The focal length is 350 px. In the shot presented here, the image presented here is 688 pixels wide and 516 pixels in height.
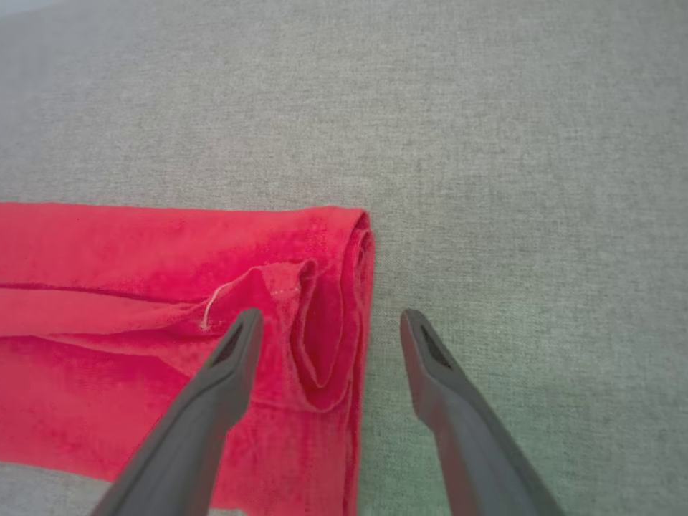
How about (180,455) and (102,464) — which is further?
(102,464)

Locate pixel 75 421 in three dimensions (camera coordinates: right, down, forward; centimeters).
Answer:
(-11.2, 6.8, 13.9)

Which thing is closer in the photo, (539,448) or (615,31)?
(539,448)

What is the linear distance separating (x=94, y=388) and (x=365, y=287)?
0.394 feet

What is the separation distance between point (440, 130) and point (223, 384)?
150 mm

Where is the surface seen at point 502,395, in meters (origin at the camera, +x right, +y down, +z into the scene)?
(0.058, 0.051, 0.132)

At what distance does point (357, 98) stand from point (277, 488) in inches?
6.97

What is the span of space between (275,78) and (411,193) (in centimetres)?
10.4

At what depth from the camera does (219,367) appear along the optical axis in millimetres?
79

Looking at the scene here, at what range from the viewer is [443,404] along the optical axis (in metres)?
0.08

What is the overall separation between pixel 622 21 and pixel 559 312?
0.17 metres

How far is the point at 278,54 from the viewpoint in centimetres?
20.3

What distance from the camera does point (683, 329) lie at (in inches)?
5.20

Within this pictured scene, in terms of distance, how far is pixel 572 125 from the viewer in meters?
0.17

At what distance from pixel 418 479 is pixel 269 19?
0.847 feet

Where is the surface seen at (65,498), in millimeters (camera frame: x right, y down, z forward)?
(-121, 105, 142)

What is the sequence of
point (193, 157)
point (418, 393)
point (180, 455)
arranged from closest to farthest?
point (180, 455) → point (418, 393) → point (193, 157)

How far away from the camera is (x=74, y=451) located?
13.7 centimetres

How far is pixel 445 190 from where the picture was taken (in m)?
0.16

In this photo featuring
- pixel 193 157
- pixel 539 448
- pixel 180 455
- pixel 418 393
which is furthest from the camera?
pixel 193 157

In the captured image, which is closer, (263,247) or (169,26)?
(263,247)

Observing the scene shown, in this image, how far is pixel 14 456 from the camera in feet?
0.47

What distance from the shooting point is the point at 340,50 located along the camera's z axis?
198 mm
